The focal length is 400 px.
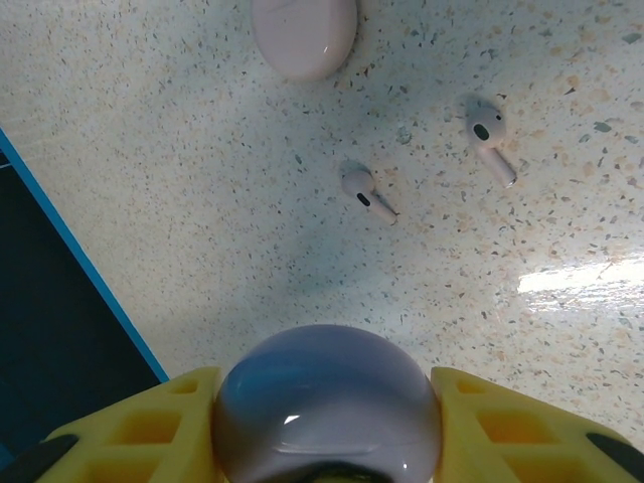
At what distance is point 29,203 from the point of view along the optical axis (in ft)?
1.716

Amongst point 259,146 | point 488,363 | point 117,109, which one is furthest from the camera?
point 117,109

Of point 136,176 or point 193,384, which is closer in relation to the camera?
point 193,384

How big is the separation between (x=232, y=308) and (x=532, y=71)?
0.892 feet

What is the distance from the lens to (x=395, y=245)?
20.4 centimetres

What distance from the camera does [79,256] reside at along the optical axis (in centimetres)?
53.0

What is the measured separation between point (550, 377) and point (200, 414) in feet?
0.586

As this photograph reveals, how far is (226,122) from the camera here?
9.19 inches

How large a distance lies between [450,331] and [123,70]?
27.1 cm

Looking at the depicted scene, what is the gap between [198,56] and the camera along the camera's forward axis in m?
0.222

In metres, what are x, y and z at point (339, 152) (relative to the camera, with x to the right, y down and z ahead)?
(0.008, -0.047, 0.198)

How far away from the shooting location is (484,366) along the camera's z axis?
0.207m

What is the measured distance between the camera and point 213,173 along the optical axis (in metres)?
0.264

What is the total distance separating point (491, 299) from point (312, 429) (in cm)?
13.9

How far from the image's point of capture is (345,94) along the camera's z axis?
0.180 metres

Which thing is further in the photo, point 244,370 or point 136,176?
point 136,176

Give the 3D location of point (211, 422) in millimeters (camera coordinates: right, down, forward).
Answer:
(-22, 35, 77)
